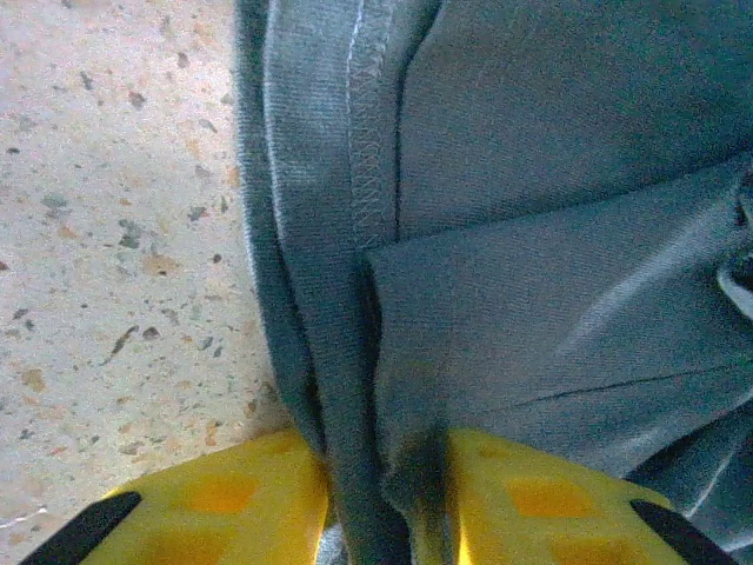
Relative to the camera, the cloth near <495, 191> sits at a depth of 9.4 cm.
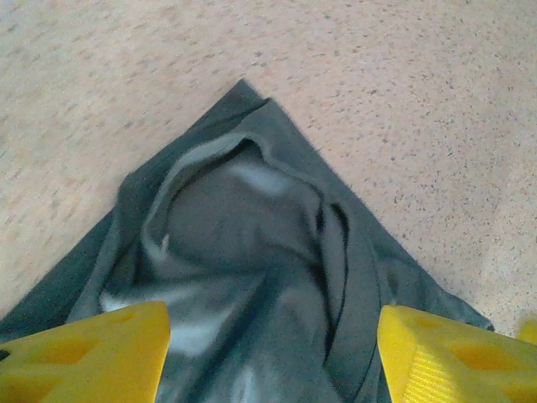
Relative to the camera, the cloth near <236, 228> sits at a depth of 20.2 cm.
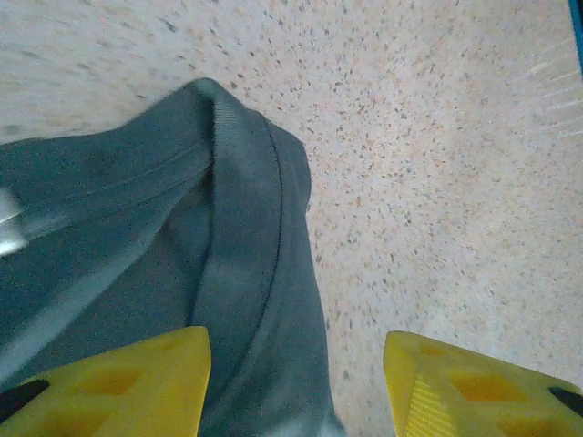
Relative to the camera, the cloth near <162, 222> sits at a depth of 14.4 cm.
